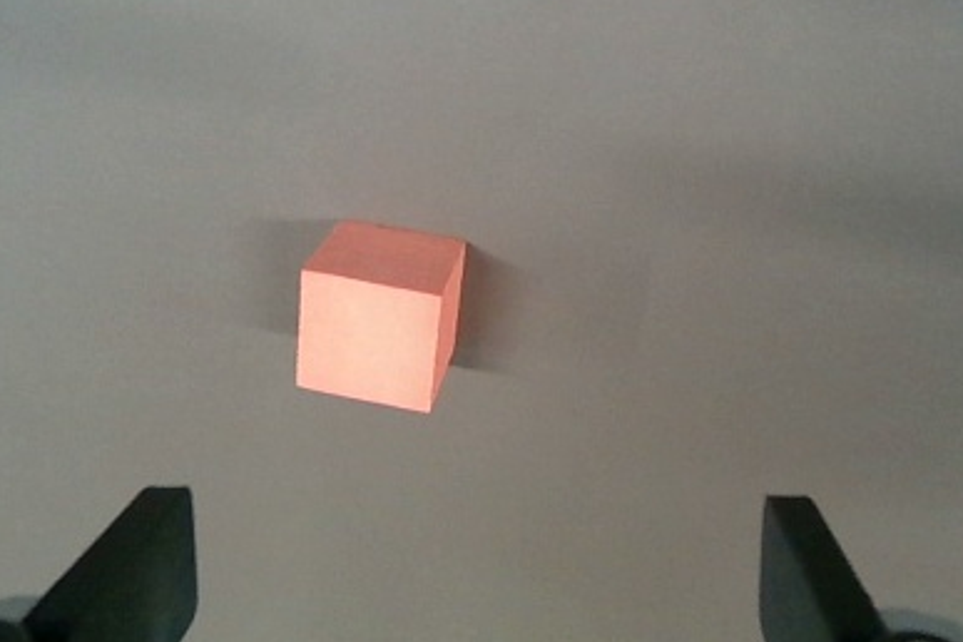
the orange block at pixel (379, 314) sideways correction: Left 60 millimetres.
the orange block at pixel (379, 314) depth (from camera): 417 millimetres.
